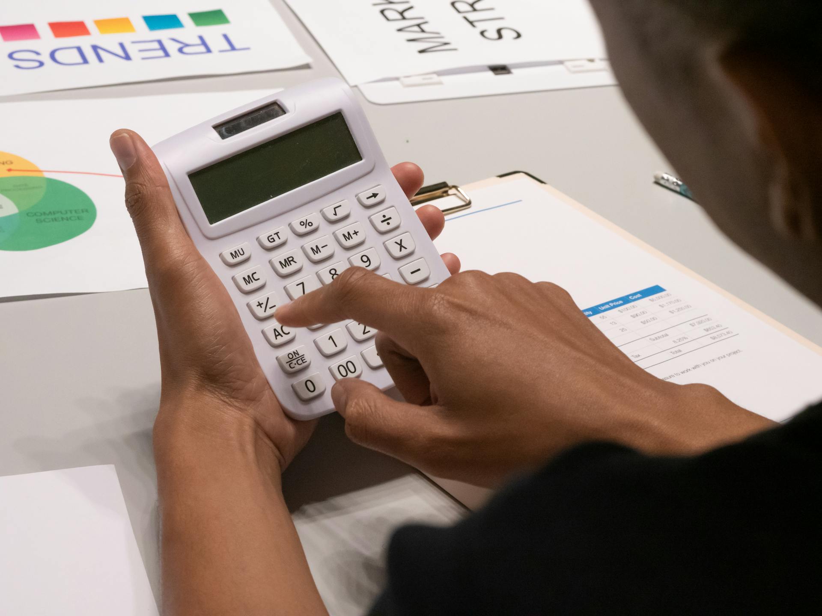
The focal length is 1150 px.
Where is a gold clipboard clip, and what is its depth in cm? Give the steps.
Location: (442, 194)
Opposite edges: (411, 197), (470, 199)
Apparent span = sqrt((470 - 411)**2 + (199 - 197)**2) = 59 px
Real span ~ 3.4 cm
Depth = focal length * real span / apparent span = 1150 * 3.4 / 59 = 66.3 cm
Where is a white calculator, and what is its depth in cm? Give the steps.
Location: (298, 226)
Opposite edges: (261, 99), (333, 409)
Apparent span = sqrt((333 - 261)**2 + (409 - 99)**2) = 318 px
Real span ~ 14.9 cm
Depth = focal length * real span / apparent span = 1150 * 14.9 / 318 = 53.9 cm
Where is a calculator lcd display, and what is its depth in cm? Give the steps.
Location: (275, 168)
Opposite edges: (198, 198), (351, 135)
Apparent span = sqrt((351 - 198)**2 + (198 - 135)**2) = 165 px
Real span ~ 7.8 cm
Depth = focal length * real span / apparent span = 1150 * 7.8 / 165 = 54.4 cm
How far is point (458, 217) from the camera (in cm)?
64.9
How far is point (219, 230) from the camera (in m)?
0.528
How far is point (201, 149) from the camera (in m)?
0.530
